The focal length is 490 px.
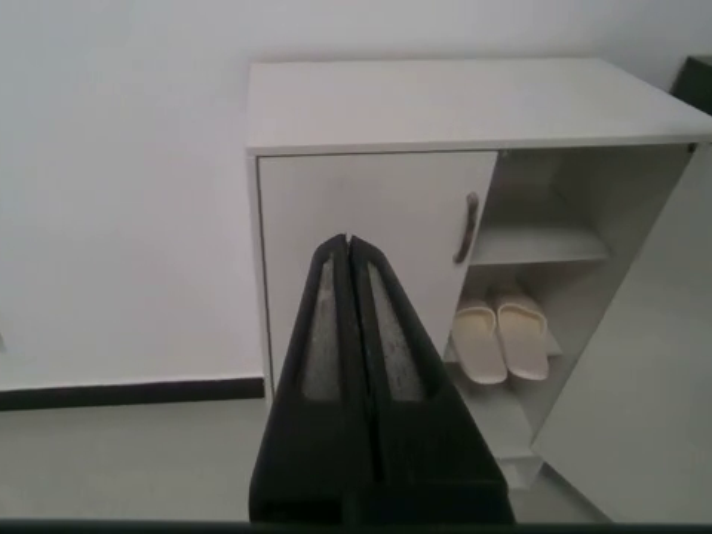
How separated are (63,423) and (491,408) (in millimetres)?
922

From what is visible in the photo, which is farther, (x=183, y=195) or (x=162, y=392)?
(x=162, y=392)

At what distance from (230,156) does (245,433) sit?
62.3 centimetres

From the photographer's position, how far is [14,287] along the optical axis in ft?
2.704

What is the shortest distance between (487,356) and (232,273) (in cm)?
46.6

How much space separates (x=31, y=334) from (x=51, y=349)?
52mm

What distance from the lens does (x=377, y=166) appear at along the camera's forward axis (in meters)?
0.477

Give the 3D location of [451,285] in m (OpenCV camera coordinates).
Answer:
(0.113, 0.022, 0.602)

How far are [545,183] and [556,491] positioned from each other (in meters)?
0.631

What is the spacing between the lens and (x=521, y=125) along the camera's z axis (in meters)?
0.512

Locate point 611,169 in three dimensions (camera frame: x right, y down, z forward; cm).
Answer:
(35.3, -13.5, 71.3)

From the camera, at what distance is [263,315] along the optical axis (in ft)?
1.856

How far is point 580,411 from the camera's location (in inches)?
31.63

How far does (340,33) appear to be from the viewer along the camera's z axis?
0.658 m

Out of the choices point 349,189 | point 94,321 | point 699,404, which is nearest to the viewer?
point 349,189

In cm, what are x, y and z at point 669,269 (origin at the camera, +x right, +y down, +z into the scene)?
(37.5, 0.3, 62.2)

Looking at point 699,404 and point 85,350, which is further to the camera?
point 85,350

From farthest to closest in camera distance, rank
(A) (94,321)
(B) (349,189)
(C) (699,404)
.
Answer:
(A) (94,321)
(C) (699,404)
(B) (349,189)

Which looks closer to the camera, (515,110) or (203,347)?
(515,110)

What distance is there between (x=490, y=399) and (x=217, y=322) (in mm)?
573

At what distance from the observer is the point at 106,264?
0.827m

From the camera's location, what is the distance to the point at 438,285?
59.9 cm

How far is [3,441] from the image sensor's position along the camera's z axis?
0.971 meters
